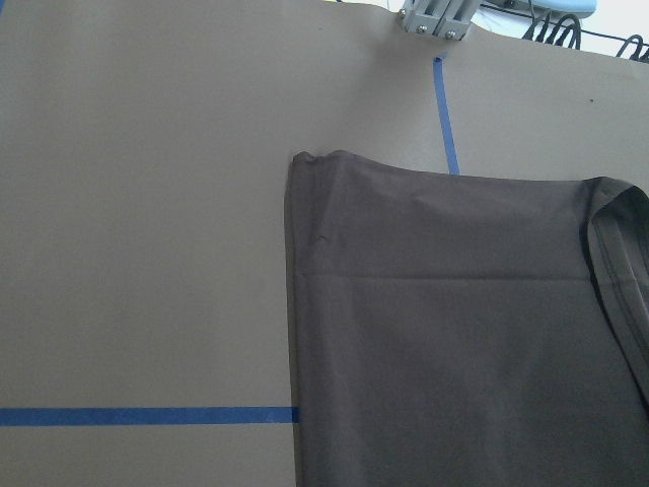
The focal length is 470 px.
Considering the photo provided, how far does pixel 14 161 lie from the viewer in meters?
0.338

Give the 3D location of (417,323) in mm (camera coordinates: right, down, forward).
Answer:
(70, 58, 356)

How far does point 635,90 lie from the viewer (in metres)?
0.541

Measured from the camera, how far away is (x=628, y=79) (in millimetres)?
547

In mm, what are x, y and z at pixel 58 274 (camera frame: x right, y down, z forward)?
(-177, 19, 312)

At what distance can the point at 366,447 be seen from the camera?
309 mm

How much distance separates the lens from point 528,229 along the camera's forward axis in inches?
16.48

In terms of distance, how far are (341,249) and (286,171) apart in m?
0.080

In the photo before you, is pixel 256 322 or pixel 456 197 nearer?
pixel 256 322

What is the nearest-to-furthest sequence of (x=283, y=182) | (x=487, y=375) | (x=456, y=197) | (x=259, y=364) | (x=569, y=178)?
1. (x=259, y=364)
2. (x=487, y=375)
3. (x=283, y=182)
4. (x=456, y=197)
5. (x=569, y=178)

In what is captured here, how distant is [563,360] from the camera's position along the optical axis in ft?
1.215

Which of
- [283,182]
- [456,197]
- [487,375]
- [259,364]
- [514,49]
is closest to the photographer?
[259,364]

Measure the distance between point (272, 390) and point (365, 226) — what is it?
0.147m

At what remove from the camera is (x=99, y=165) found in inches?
13.85

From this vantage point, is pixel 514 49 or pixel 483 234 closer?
pixel 483 234

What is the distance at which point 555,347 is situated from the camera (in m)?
0.374

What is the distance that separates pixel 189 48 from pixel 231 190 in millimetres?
149

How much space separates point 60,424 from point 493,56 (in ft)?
1.681

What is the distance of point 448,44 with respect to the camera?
497mm

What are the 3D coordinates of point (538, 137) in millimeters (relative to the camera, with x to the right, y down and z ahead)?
(214, -109, 472)

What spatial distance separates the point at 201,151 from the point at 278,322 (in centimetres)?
15.2

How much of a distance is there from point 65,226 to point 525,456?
1.179 ft
